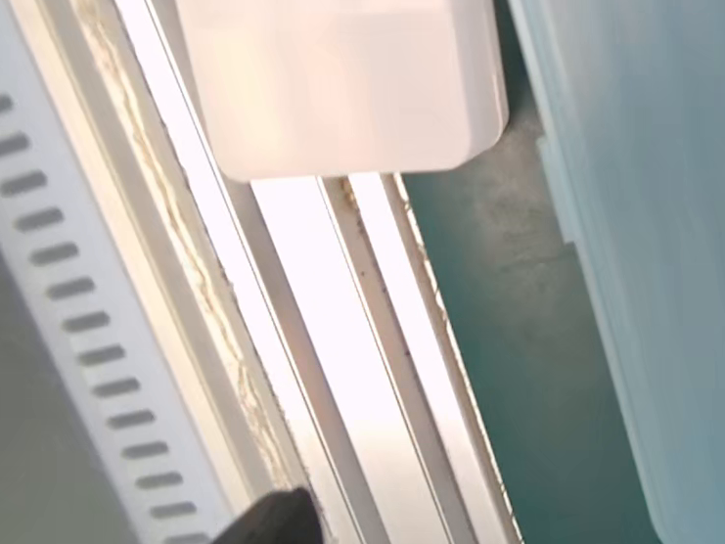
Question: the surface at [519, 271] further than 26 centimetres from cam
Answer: no

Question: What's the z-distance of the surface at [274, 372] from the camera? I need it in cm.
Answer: 23.0 centimetres

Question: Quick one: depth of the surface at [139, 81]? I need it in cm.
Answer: 21.0 centimetres

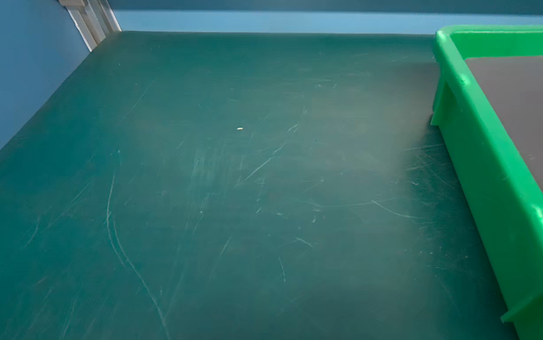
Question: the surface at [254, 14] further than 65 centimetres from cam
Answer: no

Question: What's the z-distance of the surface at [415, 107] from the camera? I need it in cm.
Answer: 24.8 centimetres

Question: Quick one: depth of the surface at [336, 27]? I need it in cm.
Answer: 38.2 centimetres

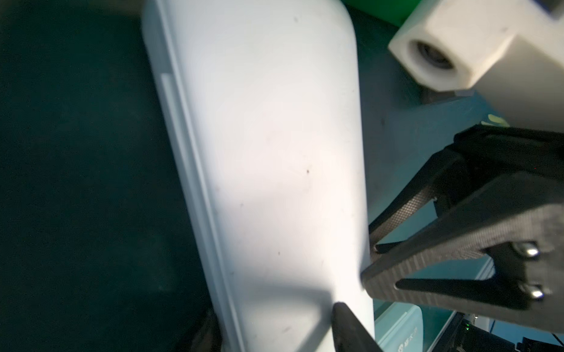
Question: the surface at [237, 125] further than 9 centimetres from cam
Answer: no

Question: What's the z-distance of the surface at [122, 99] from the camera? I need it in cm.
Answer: 6.8 centimetres

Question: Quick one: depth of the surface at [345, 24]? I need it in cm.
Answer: 8.7 centimetres

